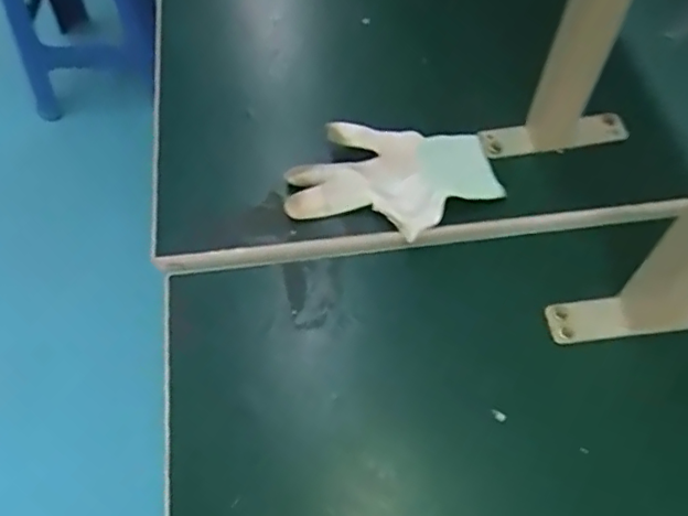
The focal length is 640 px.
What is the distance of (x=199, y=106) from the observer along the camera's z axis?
5.473 ft

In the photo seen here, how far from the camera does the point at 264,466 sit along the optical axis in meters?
0.551

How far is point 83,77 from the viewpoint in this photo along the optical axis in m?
1.601

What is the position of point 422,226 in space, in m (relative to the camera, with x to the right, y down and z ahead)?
(0.062, -0.025, 0.504)

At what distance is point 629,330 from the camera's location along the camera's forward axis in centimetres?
46.2

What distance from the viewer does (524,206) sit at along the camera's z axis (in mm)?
520

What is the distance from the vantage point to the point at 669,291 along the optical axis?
0.427 metres

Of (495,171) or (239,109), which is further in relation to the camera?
(239,109)

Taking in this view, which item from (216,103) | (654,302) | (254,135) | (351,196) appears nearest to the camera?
(654,302)

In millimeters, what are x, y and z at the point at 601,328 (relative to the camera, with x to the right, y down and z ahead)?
(185, 50, 462)

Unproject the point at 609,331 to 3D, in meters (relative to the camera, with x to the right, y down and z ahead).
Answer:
(0.191, 0.053, 0.463)

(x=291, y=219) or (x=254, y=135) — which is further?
(x=254, y=135)

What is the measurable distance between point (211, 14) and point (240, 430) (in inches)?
50.42

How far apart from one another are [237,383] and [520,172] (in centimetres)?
29.5

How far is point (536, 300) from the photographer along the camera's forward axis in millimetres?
492

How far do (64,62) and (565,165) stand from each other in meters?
1.431

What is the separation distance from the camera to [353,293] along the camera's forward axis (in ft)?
1.631

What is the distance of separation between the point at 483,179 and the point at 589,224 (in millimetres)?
90

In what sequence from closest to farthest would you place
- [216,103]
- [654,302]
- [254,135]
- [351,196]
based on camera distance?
[654,302] < [351,196] < [254,135] < [216,103]

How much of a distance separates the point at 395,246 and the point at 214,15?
1.268 m

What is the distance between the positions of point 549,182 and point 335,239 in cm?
17.7

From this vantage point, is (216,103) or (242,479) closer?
(242,479)

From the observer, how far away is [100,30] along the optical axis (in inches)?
76.27
